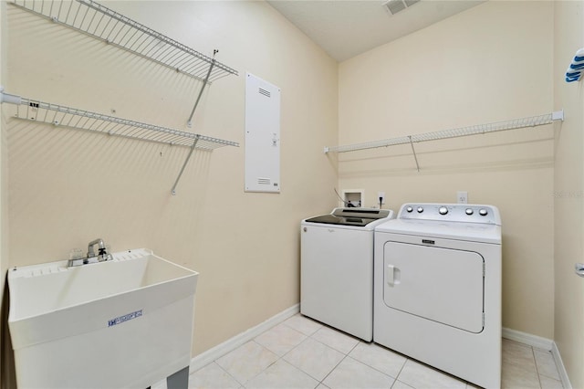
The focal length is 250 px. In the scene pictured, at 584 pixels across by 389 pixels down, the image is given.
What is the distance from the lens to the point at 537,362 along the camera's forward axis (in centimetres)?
168

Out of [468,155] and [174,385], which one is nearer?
[174,385]

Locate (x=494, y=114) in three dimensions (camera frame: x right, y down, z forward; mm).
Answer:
(1666, -658, 2033)

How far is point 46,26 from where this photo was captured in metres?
1.08

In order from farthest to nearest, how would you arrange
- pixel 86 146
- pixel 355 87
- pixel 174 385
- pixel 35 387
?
pixel 355 87, pixel 86 146, pixel 174 385, pixel 35 387

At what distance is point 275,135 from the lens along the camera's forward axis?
7.11 ft

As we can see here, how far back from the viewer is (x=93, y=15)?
46.6 inches

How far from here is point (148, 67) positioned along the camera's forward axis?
1.40m

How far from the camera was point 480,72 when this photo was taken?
210 centimetres

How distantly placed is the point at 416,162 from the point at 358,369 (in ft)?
6.00

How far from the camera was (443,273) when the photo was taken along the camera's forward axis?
61.7 inches

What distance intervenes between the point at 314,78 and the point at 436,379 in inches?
107

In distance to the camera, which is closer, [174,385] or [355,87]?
[174,385]

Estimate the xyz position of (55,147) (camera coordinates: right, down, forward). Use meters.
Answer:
(-1.06, -0.21, 1.10)

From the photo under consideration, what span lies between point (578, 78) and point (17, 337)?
2.30 metres

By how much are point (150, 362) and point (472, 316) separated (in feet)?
5.55

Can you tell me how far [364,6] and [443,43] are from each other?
0.82 metres

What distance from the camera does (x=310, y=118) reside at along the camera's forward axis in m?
2.58

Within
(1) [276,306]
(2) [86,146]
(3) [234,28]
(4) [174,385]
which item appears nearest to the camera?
(4) [174,385]

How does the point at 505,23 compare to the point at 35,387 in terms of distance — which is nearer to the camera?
the point at 35,387

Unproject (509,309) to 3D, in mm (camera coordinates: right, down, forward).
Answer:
(1738, 915, 1971)

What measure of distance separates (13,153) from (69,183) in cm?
21

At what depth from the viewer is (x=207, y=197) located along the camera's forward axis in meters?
1.69
